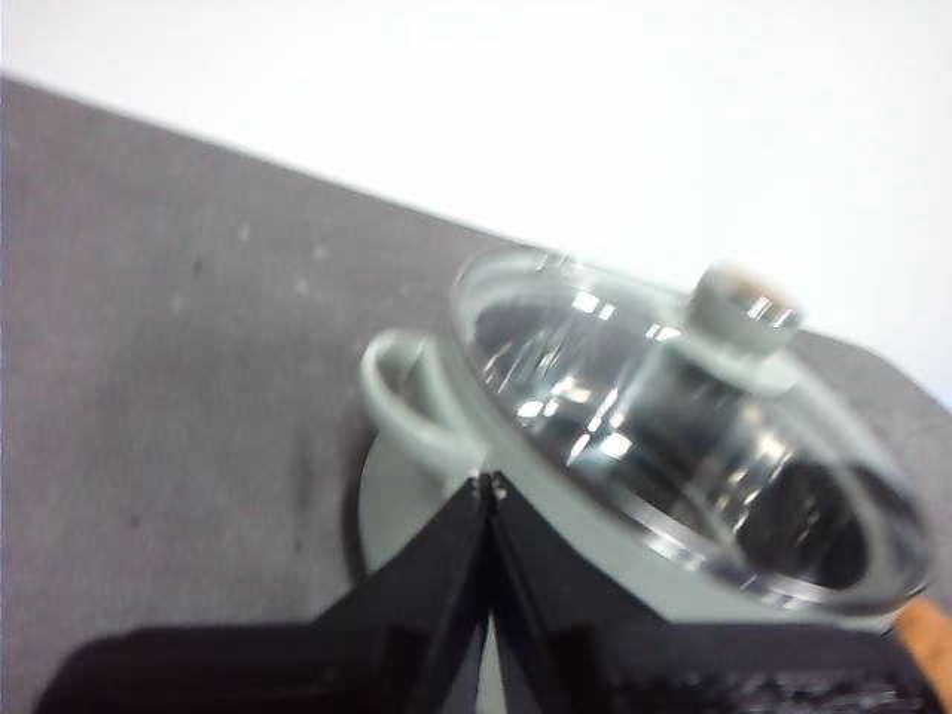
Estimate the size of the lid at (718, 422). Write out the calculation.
Physical span ≈ 23.7 cm
Edge pixels: (513, 252), (918, 588)
Apparent span = √((918 - 513)² + (588 - 252)²) = 526 px
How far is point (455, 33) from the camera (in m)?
0.711
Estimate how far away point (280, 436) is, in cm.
38.2
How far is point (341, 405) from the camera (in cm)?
42.8
